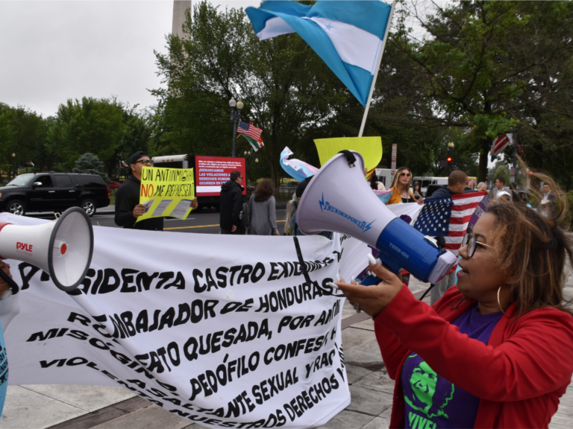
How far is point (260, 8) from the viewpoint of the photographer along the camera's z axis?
4693mm

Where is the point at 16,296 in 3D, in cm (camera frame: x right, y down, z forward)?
(-113, 34, 212)

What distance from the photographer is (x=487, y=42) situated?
14.9 metres

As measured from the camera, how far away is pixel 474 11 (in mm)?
16762

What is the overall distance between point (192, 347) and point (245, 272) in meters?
0.51

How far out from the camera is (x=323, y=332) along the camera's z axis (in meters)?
3.20

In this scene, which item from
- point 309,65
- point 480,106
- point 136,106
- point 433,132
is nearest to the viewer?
point 480,106

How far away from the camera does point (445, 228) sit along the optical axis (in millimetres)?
5377

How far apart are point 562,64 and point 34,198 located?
2018cm

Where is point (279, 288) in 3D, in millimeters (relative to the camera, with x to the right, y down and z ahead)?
(-40, 436, 2892)

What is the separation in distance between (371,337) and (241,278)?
9.66ft

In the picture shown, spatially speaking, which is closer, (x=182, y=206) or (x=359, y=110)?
(x=182, y=206)

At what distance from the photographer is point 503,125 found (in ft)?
49.1

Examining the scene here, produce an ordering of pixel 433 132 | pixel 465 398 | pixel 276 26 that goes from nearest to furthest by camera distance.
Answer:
pixel 465 398
pixel 276 26
pixel 433 132

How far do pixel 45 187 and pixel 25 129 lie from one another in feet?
182

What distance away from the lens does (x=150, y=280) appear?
7.83 ft

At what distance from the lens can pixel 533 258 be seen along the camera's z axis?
56.1 inches

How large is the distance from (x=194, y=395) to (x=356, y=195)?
4.44 ft

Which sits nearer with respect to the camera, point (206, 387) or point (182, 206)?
point (206, 387)

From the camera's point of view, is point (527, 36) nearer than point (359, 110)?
Yes

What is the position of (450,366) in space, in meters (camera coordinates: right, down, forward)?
(0.39, 0.36, 1.15)

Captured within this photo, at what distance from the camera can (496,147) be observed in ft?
47.9

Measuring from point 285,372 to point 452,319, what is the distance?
4.92 feet
